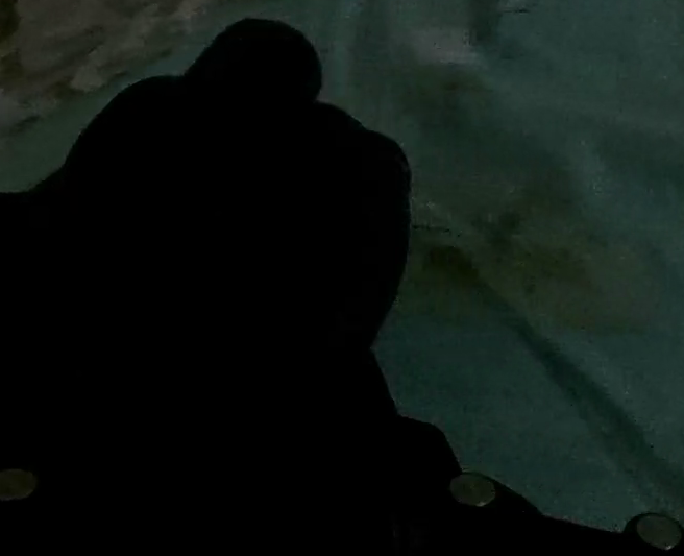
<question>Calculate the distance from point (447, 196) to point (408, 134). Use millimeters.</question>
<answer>38 mm</answer>
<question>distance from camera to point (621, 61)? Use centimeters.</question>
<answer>21.8 cm</answer>
